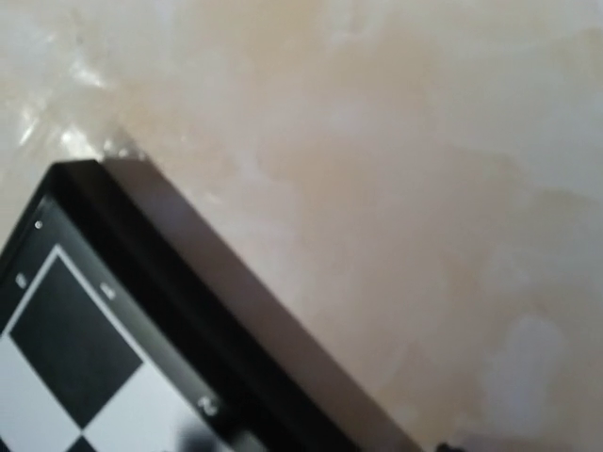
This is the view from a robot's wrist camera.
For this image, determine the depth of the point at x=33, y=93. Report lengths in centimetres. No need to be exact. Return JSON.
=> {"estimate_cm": 12}
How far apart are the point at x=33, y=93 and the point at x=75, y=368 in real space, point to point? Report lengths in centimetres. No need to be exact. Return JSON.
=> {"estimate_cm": 7}
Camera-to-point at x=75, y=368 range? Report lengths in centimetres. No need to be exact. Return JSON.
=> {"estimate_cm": 10}
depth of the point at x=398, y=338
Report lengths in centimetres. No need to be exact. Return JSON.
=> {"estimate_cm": 9}
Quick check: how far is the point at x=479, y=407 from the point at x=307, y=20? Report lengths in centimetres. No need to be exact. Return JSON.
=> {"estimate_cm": 9}
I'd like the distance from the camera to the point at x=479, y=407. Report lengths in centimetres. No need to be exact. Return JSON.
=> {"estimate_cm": 9}
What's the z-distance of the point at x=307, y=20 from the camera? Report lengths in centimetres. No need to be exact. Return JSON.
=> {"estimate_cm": 9}
